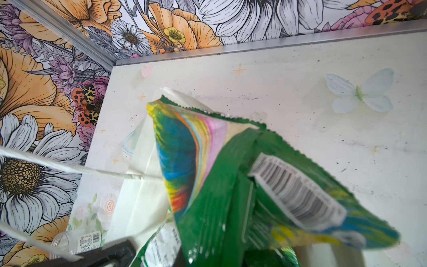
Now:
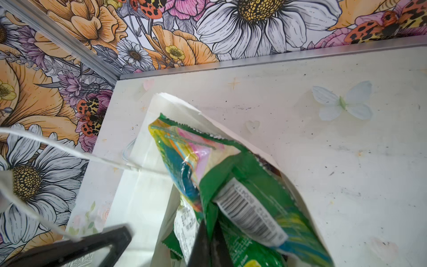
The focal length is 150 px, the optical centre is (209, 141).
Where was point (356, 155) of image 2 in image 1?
[371, 151]
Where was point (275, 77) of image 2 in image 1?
[285, 64]
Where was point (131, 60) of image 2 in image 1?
[127, 43]
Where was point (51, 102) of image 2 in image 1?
[44, 91]
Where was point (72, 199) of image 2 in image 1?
[74, 190]
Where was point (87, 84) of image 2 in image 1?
[82, 71]
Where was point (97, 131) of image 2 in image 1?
[94, 120]
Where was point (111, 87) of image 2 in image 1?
[107, 74]
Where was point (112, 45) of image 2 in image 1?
[106, 27]
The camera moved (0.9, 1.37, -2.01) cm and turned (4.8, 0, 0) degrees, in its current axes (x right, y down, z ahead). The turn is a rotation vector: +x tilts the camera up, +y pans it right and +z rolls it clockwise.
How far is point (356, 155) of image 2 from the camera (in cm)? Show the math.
Same point in image 1: (371, 151)
Lens distortion: small
With the camera's turn undone = (371, 151) rotated by (-4.8, 0, 0) degrees = (372, 164)
Shift in x = 372 - 356 = 16 px
Pixels from centre = 372 - 209 = 163 px
Depth = (focal length * move right - pixels from centre * move ahead) / shift = (150 * 0.9 - 163 * (-2.01)) / 16 = (135 - (-327.63)) / 16 = 462.63 / 16 = 28.9 cm
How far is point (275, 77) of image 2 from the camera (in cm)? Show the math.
Same point in image 1: (285, 64)
Lens distortion: small, but non-square pixels can throw off triangulation
Depth by eye ≈ 38.6 cm
